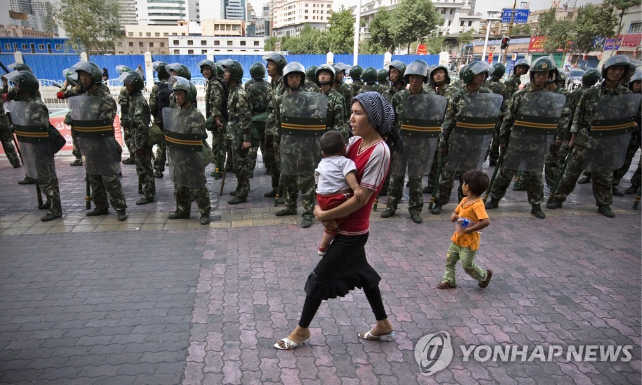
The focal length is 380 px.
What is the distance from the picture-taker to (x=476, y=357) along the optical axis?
9.53 feet

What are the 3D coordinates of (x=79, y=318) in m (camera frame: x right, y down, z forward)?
(-2.08, 1.08, 3.28)

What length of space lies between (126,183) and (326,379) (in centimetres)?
616

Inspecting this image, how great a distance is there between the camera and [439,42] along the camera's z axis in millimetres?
48062

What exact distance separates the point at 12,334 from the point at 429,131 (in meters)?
4.97

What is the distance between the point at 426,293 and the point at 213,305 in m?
2.04

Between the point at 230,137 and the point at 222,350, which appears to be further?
the point at 230,137

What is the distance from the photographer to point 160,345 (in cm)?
294

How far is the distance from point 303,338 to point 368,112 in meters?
1.75

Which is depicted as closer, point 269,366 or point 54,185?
point 269,366

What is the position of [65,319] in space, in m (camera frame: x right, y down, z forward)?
(-2.19, 1.09, 3.26)

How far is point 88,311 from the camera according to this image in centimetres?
338

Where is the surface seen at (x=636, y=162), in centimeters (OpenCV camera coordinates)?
(796, -77, 960)

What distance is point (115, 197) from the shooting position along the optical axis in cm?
546

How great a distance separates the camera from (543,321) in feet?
11.1

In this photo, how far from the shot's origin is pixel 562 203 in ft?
20.9

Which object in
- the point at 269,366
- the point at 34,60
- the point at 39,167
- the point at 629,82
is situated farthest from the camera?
the point at 34,60

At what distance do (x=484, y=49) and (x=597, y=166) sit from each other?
25.1 metres

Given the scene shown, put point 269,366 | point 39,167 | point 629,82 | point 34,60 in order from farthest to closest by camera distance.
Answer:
point 34,60 → point 629,82 → point 39,167 → point 269,366

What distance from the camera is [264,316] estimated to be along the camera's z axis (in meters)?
3.33

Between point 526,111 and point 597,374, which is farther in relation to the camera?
point 526,111

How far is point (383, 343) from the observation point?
3039 millimetres

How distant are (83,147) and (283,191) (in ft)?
9.69
